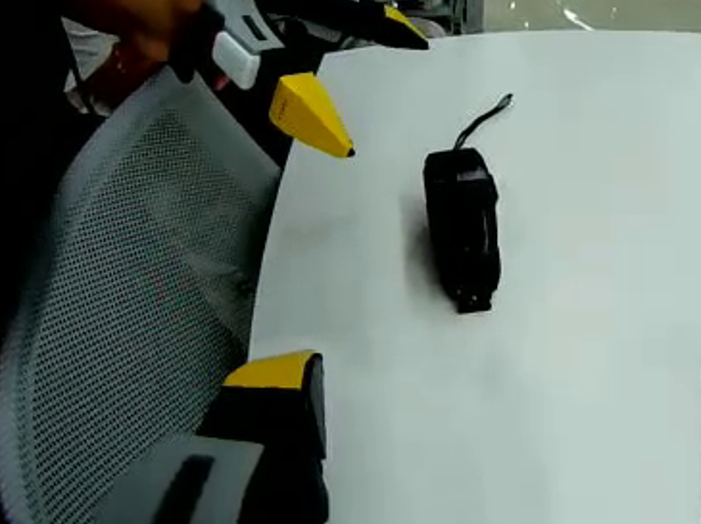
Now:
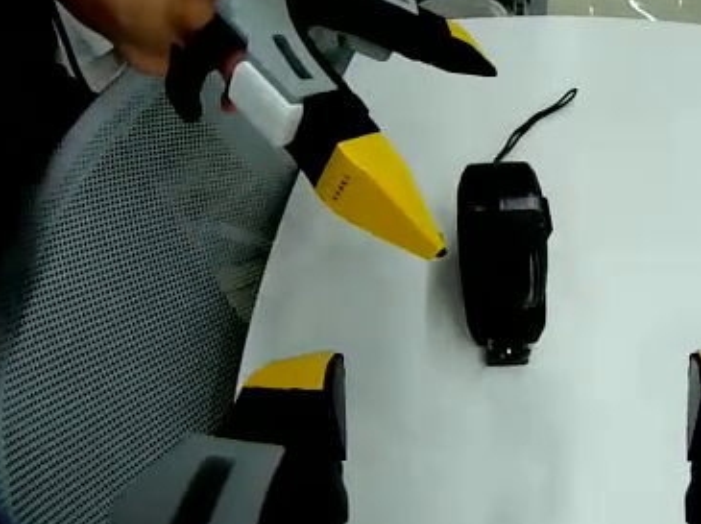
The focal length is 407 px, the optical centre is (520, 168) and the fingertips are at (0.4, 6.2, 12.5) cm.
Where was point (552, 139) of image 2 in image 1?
[495, 137]
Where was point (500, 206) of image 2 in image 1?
[457, 178]
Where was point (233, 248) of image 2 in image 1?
[224, 275]
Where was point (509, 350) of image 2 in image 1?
[475, 297]
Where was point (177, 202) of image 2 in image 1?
[178, 217]
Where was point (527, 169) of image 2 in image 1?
[475, 153]
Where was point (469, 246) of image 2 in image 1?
[435, 213]
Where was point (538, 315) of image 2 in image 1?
[494, 264]
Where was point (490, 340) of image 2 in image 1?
[459, 290]
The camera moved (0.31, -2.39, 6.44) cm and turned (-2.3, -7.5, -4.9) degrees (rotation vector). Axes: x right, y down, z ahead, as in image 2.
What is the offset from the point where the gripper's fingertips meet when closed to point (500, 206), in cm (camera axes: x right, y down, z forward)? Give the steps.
In image 1: (457, 178)
Lens distortion: small
Without the rotation = (457, 178) rotated by (2.3, 7.5, 4.9) degrees = (511, 159)
Shift in y = 159 - 206 = -47 px
Pixels from centre = 159 - 168 = -9 px
Depth = (focal length · move down - pixels from centre · move ahead) / shift = (407 · (-2.39) - (-9) · 6.44) / (-47) = (-972.73 - (-57.96)) / (-47) = -914.77 / (-47) = 19.5 cm
Right of the camera = (x - centre x) · depth / focal length = (500 - 520) · 19.5 / 407 = -1.0 cm
Down from the camera = (y - centre y) · depth / focal length = (206 - 168) · 19.5 / 407 = 1.8 cm
From the fingertips = (right, down, depth) - fingertips = (-1.0, 1.8, 19.5) - (0.4, 6.2, 12.5) = (-1.4, -4.4, 7.0) cm
If I closed now, would that point be between the fingertips? no
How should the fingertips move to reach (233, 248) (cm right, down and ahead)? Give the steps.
In image 1: (224, 275)
Lens distortion: too large to triangulate
Estimated depth ≈ 25.4 cm
Right of the camera ≈ -22.3 cm
Down from the camera ≈ 6.2 cm
From the fingertips = (right, down, depth) - fingertips = (-22.3, 6.2, 25.4) - (0.4, 6.2, 12.5) = (-22.7, 0.0, 12.9) cm
If I closed now, would that point be between the fingertips? no
